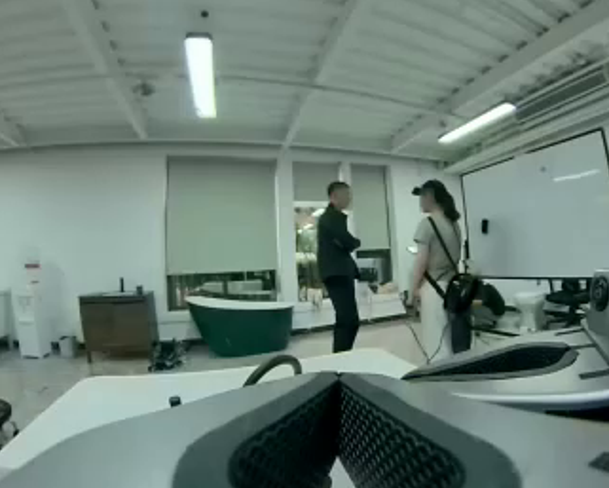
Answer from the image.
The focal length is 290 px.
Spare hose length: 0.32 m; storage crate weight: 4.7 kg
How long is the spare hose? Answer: 0.32 m
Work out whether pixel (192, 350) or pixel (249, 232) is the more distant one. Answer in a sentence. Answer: In terms of distance to the camera, between pixel (192, 350) and pixel (249, 232) the larger belongs to pixel (249, 232).
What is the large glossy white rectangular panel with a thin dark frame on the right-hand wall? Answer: a whiteboard
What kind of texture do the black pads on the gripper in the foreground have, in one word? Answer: textured
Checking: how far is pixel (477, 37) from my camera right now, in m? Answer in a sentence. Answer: Looking through the camera, pixel (477, 37) is about 1.88 m away.
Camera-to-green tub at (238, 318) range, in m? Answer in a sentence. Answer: Along the camera's viewing axis, the green tub at (238, 318) is 3.05 m out.
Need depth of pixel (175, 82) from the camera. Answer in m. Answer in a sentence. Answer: Measured from the camera, pixel (175, 82) is 2.57 m away.
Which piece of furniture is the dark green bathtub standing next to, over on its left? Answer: The bathtub is to the right of a brown wooden cabinet.
